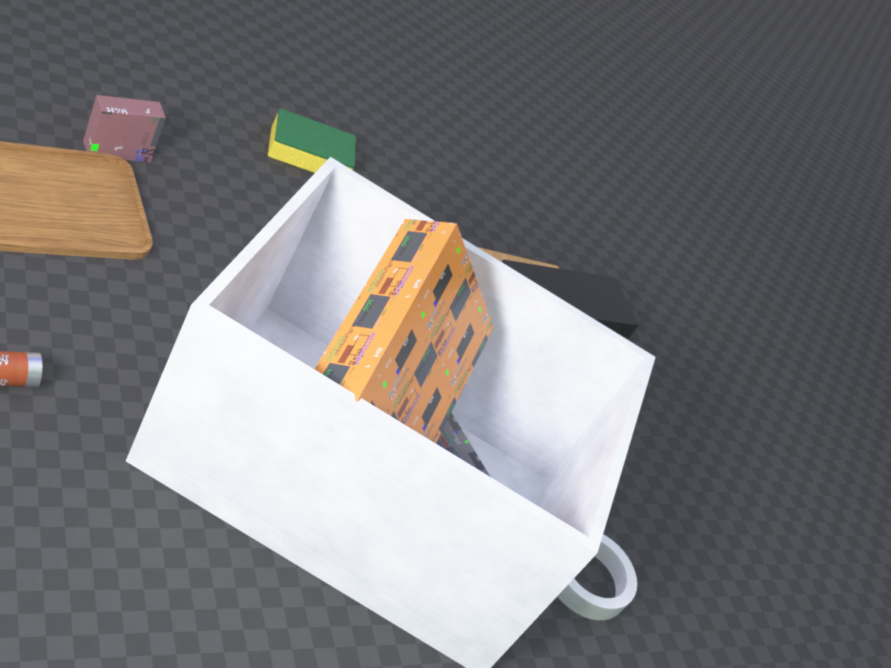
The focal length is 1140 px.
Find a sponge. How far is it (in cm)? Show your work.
Pixel: (309, 142)
Edges: (271, 131), (354, 160)
Apparent size = sqrt((354 - 271)^2 + (160 - 131)^2) = 88 px
Physical size: about 11.7 cm
Depth = focal length * physical size / apparent size = 1140 * 11.7 / 88 = 151.6 cm
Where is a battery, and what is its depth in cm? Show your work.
Pixel: (20, 369)
Edges: (20, 386), (21, 352)
Apparent size = sqrt((21 - 20)^2 + (386 - 352)^2) = 34 px
Physical size: about 3.2 cm
Depth = focal length * physical size / apparent size = 1140 * 3.2 / 34 = 107.3 cm
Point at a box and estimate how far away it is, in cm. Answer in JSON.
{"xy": [413, 329], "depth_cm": 102.7}
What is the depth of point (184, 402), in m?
1.018
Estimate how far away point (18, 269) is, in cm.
119.3
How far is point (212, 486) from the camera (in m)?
1.068
